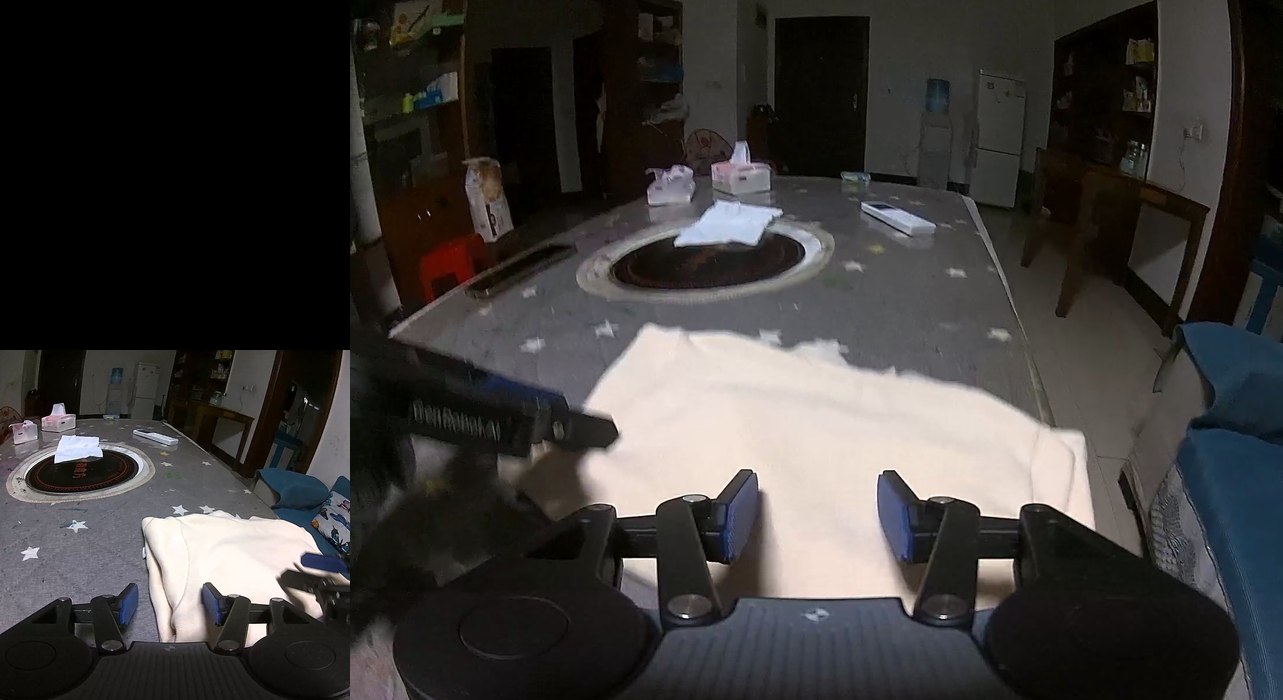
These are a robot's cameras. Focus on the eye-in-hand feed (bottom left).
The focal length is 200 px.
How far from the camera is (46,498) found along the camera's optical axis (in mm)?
255

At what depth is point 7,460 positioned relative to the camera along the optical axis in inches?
13.82

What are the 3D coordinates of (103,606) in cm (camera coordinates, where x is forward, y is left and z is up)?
(8.6, 3.5, -3.9)

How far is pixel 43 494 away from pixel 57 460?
15.3 cm

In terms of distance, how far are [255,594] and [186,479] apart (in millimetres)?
267

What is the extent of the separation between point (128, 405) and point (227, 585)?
4.639 metres

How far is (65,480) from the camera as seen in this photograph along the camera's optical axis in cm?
31.1

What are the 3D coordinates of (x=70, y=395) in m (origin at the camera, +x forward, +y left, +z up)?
(3.213, 2.217, 2.844)

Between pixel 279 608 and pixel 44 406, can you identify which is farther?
pixel 44 406

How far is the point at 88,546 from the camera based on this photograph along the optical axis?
0.650ft

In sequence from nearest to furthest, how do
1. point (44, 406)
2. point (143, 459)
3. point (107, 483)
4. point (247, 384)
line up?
point (107, 483) < point (143, 459) < point (247, 384) < point (44, 406)

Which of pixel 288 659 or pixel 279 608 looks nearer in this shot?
pixel 288 659

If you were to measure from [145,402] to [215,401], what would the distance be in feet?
6.788

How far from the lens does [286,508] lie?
106.9 cm

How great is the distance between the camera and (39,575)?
0.508ft

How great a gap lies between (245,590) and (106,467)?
1.108 feet

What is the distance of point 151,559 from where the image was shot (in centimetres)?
18.5

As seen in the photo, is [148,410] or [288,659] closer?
[288,659]

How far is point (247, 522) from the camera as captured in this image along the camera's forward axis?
0.253 m

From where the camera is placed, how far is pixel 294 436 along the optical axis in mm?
2875

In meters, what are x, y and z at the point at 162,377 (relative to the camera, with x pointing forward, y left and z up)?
(3.618, 0.263, 3.341)

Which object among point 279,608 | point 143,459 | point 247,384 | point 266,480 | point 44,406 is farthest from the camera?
point 44,406

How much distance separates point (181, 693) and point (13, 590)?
0.596 ft
